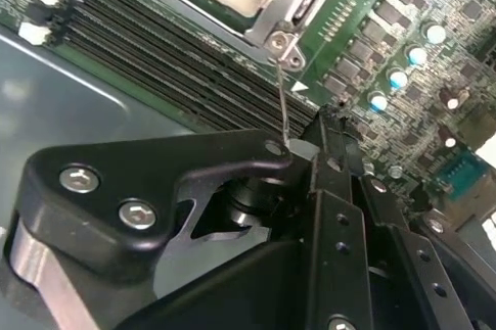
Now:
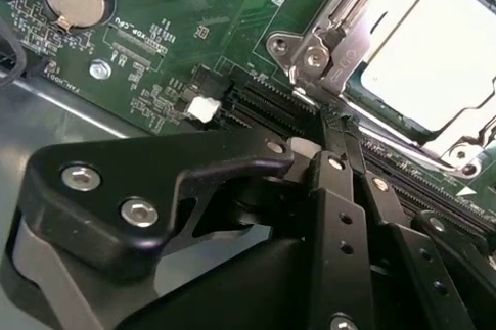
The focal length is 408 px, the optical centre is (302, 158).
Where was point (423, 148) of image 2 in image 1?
[247, 38]
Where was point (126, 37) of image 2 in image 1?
out of view
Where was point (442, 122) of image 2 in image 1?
[254, 8]
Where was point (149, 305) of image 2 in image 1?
on the gripper
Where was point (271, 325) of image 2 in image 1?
on the gripper
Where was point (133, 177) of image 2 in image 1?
on the gripper
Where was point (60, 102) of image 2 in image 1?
out of view
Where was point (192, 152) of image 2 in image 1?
on the gripper
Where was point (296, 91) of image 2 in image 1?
out of view
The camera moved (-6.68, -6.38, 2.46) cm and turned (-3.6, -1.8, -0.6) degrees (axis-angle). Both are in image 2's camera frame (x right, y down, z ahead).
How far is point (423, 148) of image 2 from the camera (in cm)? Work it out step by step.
Same point in image 1: (247, 38)
Lens distortion: small
With the camera's turn undone = (247, 38) rotated by (3.6, 1.8, 0.6) degrees = (260, 10)
Parallax in x = 260 - 423 = -163 px
Pixels from centre = 260 - 302 = -42 px
Depth = (focal length * move right - pixels from centre * move ahead) / parallax = (408 * (-6.68) - (-42) * 2.46) / (-163) = (-2725.44 - (-103.32)) / (-163) = -2622.12 / (-163) = 16.1 cm
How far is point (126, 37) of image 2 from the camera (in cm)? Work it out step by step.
Same point in image 1: out of view, so can't triangulate
Estimated depth: about 14.6 cm
